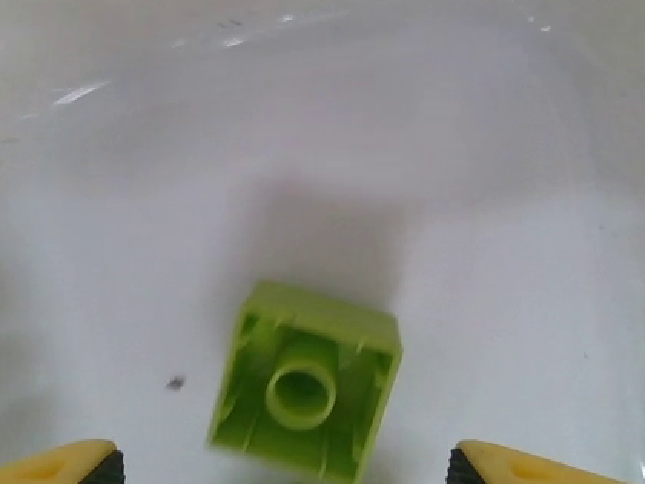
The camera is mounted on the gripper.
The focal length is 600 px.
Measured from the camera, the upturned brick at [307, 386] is 12.1 centimeters away.
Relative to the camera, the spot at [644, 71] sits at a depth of 12.5 centimeters.
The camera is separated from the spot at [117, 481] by 8.8 centimeters.
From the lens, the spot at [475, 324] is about 13.3 centimeters away.
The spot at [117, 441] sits 14.2 centimeters from the camera.
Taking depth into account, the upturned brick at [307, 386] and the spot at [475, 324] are 4.0 centimeters apart.
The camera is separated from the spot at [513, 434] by 13.8 centimeters.
